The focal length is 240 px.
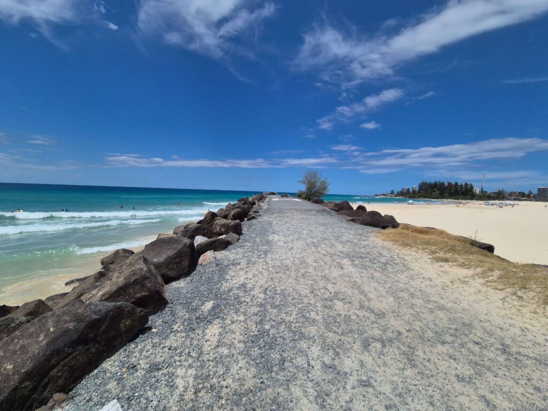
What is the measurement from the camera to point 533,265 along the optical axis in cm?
561

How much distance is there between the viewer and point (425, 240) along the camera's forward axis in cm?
788

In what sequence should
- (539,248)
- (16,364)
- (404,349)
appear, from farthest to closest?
(539,248), (404,349), (16,364)

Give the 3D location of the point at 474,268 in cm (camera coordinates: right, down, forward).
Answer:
(468, 147, 567)

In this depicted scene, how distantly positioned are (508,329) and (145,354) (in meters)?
4.91

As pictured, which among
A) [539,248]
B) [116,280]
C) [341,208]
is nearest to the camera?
[116,280]

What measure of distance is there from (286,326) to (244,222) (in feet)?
27.3

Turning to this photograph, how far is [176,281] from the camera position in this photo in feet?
15.9

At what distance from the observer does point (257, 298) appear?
13.5 ft

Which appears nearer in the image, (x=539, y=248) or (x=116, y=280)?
(x=116, y=280)

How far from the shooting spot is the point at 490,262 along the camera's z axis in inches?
229

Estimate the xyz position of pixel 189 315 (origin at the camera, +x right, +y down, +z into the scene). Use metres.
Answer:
(-1.27, 1.64, 3.63)

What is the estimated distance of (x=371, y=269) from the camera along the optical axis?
18.5ft

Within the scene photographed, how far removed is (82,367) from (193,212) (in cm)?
2765

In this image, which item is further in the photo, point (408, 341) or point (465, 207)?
point (465, 207)

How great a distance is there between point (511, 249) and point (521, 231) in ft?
19.7

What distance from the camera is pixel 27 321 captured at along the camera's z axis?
11.1ft

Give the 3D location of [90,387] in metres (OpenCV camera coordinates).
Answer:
(-1.82, 1.81, 2.41)

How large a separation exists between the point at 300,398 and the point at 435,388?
55.4 inches

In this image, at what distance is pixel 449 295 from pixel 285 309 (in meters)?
3.18

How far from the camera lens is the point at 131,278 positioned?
3.67 meters

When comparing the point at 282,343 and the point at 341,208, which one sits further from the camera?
the point at 341,208

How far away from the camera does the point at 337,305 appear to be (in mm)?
3984
